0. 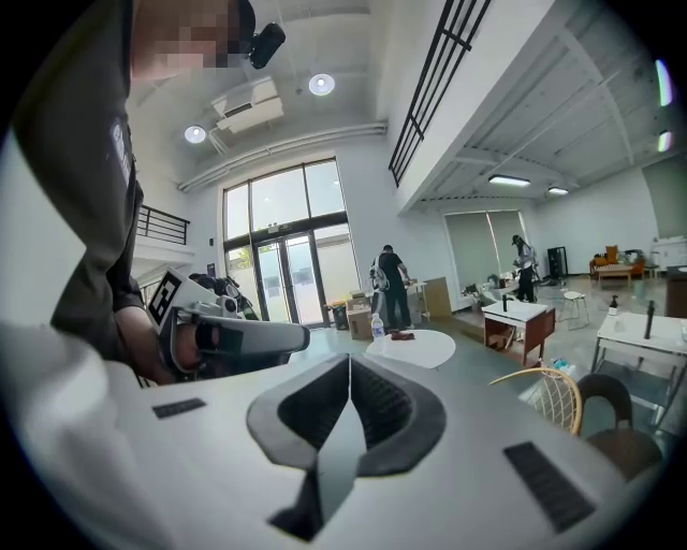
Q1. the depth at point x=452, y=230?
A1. Roughly 3.81 metres

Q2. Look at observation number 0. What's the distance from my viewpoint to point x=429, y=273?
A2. Roughly 3.62 metres

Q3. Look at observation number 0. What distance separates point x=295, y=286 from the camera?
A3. Roughly 3.87 metres

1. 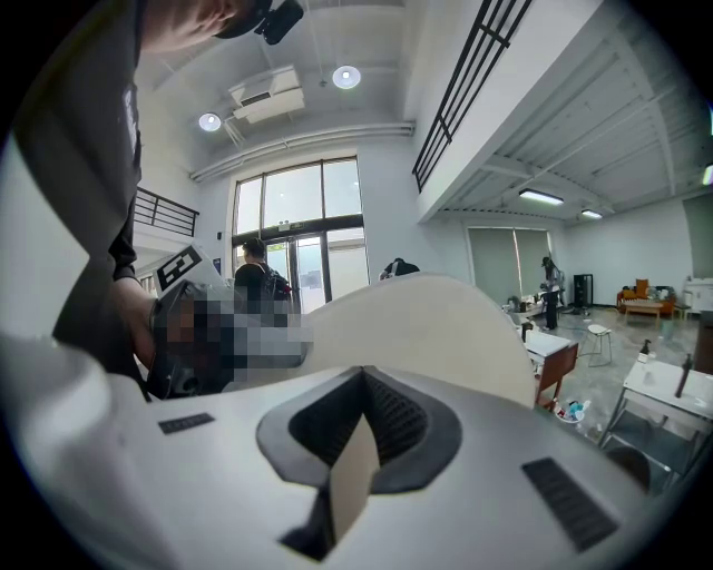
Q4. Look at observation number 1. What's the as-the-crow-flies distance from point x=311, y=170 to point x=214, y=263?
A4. Roughly 3.50 metres

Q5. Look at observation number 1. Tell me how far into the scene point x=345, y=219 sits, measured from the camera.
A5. Roughly 3.75 metres

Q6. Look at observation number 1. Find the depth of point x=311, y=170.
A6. Roughly 3.82 metres

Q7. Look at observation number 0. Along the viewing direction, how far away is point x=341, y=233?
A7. Roughly 3.92 metres

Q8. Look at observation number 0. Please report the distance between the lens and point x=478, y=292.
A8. Roughly 3.68 metres

